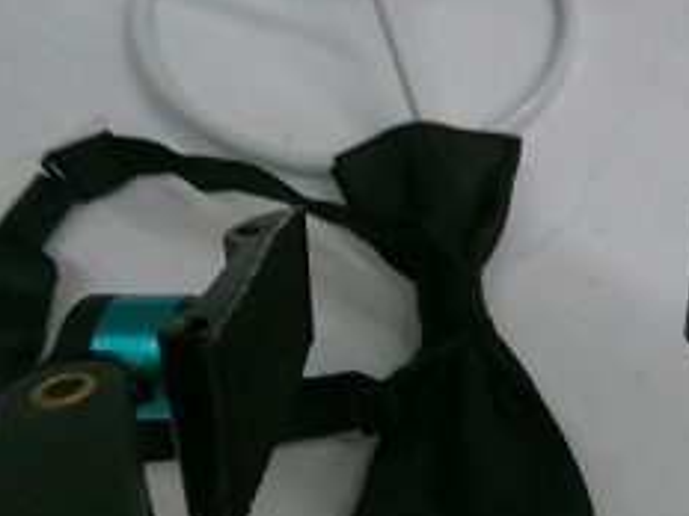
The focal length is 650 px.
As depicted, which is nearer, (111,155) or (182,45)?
(111,155)

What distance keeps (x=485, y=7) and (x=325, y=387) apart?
132 mm

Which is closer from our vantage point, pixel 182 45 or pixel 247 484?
pixel 247 484

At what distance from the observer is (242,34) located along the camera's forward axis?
195 mm

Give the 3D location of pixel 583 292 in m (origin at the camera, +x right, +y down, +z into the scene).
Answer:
(0.059, 0.008, 0.152)

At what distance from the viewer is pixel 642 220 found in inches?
6.31

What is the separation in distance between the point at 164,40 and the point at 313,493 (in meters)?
0.135

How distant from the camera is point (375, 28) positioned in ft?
0.642

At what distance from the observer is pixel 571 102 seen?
179mm

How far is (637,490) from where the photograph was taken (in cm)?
13.2

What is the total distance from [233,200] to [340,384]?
6.1 centimetres

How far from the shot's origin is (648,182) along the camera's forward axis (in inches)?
6.51

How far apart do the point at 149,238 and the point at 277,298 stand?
3.43 inches

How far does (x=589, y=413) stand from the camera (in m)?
0.139

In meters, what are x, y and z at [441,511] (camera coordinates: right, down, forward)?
(0.019, 0.049, 0.126)

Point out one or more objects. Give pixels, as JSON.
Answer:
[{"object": "black bow tie", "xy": [458, 363]}]

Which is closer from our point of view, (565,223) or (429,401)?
(429,401)

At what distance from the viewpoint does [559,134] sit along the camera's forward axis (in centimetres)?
17.4
